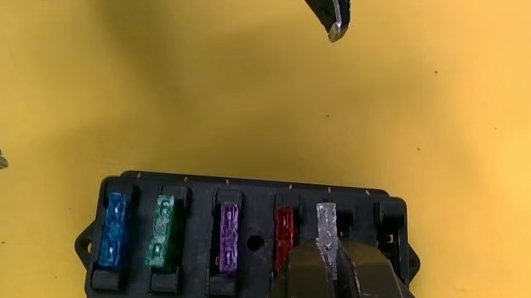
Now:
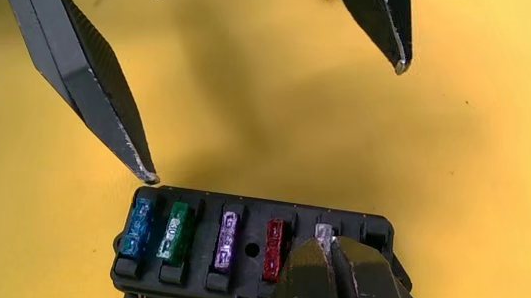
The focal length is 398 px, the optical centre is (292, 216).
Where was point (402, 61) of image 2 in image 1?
moved
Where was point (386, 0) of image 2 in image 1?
out of view
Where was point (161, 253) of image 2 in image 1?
moved
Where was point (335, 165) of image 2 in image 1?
[287, 136]
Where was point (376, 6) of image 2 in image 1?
out of view
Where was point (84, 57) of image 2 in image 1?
out of view
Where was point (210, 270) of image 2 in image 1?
moved
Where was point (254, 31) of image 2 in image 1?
out of view
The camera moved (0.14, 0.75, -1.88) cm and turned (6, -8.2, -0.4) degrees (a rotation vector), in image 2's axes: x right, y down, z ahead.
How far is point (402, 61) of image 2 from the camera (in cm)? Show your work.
Same point in image 1: it moved, so can't triangulate
Depth by eye ≈ 10.3 cm
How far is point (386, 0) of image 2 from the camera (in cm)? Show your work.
Same point in image 1: out of view, so can't triangulate
Depth by eye ≈ 10.4 cm
